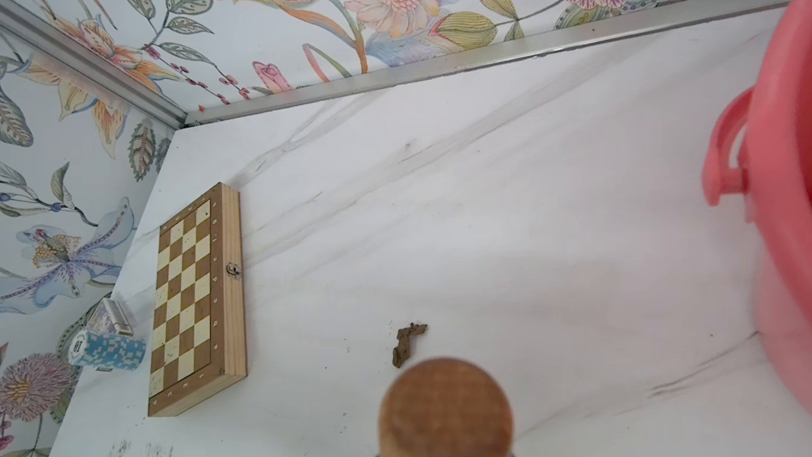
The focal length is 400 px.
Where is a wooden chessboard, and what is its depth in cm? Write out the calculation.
Position in the image: (199, 305)
Endpoints: (196, 403), (205, 192)
Apparent size = √((205 − 196)² + (403 − 192)²) = 211 px
Actual size ≈ 24.5 cm
Distance = focal length × actual size ÷ apparent size = 400 × 24.5 ÷ 211 = 46.4 cm
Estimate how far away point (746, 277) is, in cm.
25.0
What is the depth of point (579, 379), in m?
0.278
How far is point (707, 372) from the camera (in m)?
0.245
